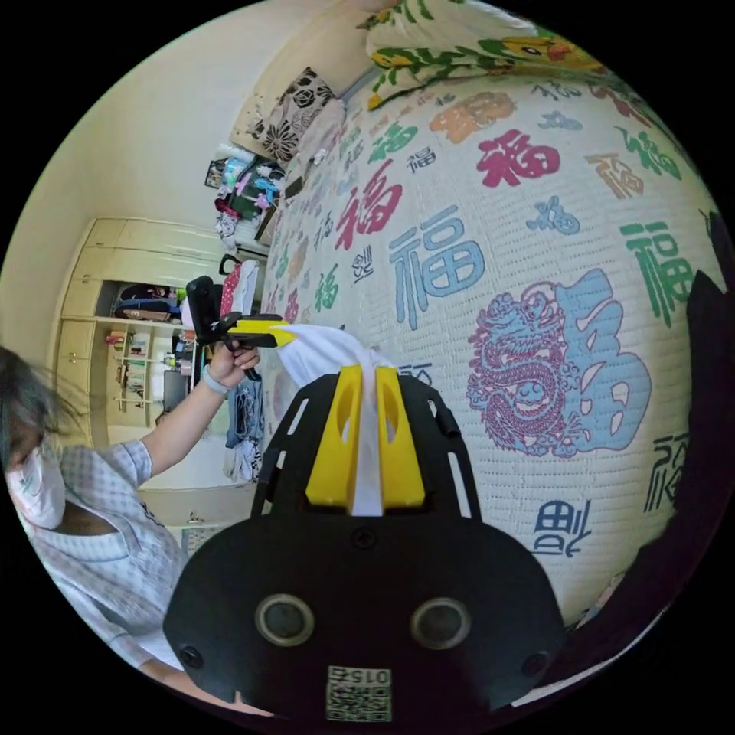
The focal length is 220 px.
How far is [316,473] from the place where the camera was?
0.065 metres

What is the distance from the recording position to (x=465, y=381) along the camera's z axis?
0.658 feet

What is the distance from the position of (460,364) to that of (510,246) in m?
0.134

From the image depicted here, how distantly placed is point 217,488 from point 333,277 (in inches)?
127.60

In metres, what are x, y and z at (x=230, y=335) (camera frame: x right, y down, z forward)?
(-0.190, -0.051, 0.265)

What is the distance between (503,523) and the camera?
151 mm

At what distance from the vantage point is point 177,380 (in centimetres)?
186.2

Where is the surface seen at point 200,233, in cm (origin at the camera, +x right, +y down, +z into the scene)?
(-186.0, -155.1, 168.6)

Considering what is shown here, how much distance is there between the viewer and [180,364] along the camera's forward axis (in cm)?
186.0

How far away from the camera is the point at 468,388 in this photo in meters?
0.198

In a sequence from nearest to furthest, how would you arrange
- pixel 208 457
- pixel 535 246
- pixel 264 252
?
pixel 535 246 < pixel 264 252 < pixel 208 457

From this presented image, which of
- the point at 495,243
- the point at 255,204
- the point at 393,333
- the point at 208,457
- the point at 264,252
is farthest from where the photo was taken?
the point at 208,457

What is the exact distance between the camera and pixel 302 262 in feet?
1.882

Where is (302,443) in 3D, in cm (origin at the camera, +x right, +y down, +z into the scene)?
(-2.3, 2.6, 7.5)

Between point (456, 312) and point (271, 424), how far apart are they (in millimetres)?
664

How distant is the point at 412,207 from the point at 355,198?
0.203m

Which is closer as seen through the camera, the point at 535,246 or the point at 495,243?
the point at 535,246

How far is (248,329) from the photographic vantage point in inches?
10.44

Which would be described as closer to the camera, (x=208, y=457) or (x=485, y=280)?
(x=485, y=280)

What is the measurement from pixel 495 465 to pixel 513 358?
9.9cm

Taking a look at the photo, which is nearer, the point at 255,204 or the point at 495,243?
the point at 495,243

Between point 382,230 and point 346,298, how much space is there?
0.132 metres

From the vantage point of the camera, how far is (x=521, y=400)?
159 millimetres
